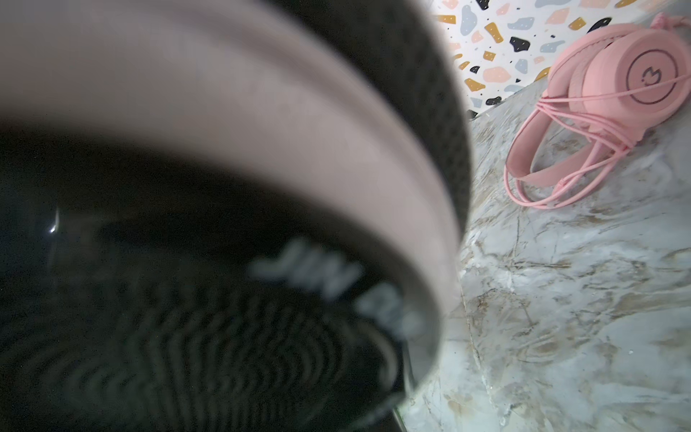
[INFO] fingertip centering move for the pink headphones: 308mm right and 103mm up
[INFO] the pink headphones ahead of fingertips along the gripper's axis: 232mm
